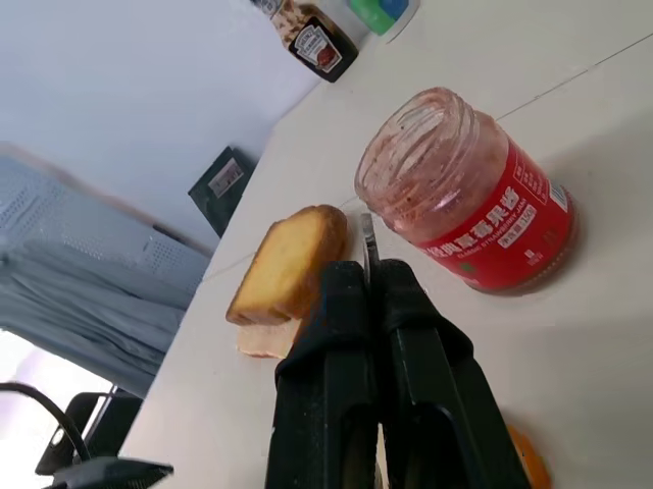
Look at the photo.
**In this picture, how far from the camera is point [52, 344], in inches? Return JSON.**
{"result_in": 48.4}

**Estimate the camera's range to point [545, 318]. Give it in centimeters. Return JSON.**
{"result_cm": 16.3}

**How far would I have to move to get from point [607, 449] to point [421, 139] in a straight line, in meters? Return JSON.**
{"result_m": 0.120}

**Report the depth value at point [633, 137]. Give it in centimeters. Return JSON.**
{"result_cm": 17.2}

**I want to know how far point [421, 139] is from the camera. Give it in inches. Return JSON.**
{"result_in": 6.0}

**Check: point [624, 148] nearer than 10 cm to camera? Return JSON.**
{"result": false}

